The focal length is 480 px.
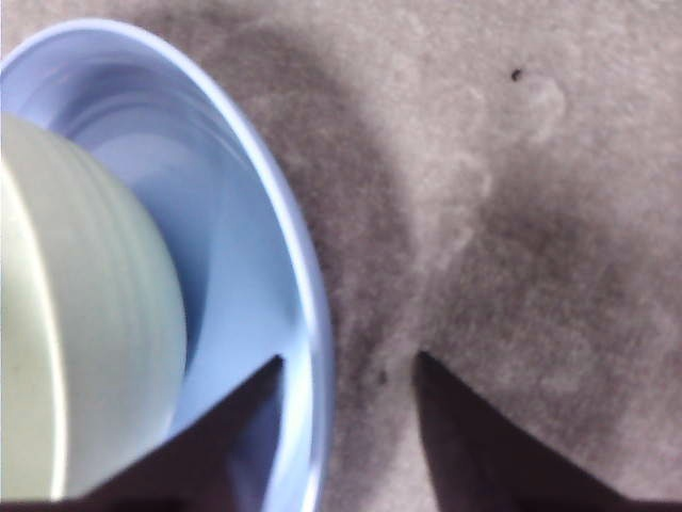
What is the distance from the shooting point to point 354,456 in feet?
0.44

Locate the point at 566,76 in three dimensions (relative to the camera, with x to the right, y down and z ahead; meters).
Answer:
(0.045, -0.037, 0.100)

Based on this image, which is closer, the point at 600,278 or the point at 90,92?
the point at 600,278

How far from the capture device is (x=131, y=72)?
14.3 centimetres

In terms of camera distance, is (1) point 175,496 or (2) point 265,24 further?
(2) point 265,24

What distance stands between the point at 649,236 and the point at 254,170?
0.291ft

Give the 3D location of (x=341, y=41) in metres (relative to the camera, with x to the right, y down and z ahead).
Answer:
(-0.002, -0.055, 0.125)

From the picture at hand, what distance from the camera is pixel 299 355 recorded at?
5.06 inches

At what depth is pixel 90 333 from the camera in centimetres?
9.8

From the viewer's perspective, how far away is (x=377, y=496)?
0.13m

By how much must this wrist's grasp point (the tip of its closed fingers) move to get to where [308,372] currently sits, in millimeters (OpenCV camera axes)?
(-12, 2, 6)

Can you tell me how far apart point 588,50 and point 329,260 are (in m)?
0.08

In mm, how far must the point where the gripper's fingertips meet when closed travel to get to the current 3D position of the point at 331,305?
19

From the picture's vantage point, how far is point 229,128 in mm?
125

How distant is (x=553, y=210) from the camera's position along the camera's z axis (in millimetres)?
103

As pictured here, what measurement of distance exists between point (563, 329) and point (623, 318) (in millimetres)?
12

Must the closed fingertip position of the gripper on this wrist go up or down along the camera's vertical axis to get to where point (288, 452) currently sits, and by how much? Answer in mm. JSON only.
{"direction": "down", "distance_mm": 25}

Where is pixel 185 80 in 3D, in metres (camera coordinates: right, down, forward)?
(-0.043, -0.046, 0.127)

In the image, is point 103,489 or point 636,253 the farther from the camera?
point 636,253

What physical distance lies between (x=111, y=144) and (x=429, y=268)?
0.12 m

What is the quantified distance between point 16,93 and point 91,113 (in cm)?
2.4

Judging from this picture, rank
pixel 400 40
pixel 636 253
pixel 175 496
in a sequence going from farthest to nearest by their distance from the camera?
1. pixel 400 40
2. pixel 636 253
3. pixel 175 496

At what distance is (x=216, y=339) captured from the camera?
14.5 centimetres

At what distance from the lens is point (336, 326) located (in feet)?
0.43

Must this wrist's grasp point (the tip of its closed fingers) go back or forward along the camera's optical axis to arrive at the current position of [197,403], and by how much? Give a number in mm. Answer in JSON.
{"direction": "forward", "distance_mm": 29}

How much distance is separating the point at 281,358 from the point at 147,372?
3.1 centimetres

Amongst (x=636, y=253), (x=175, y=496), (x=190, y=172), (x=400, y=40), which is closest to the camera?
(x=175, y=496)
